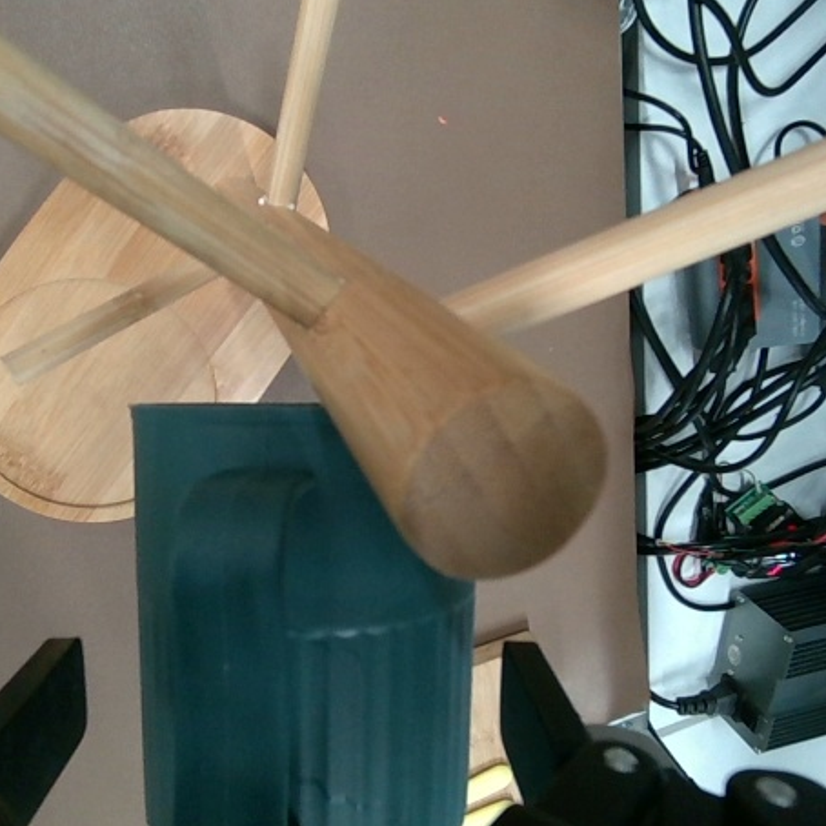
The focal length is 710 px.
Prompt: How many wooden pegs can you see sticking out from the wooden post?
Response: Four pegs

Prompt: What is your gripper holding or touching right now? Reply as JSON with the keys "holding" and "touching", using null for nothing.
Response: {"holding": null, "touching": null}

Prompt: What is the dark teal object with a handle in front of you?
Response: It is a mug.

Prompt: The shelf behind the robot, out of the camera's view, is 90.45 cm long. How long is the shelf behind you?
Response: The shelf behind me is 90.45 cm long.

Prompt: What 3D move, in the hand's own frame, puts the fingertips on the cup at column 295, row 643? I need it in inches.
Response: You'd move 0.1 inches right, 1.2 inches up and 1.9 inches back.

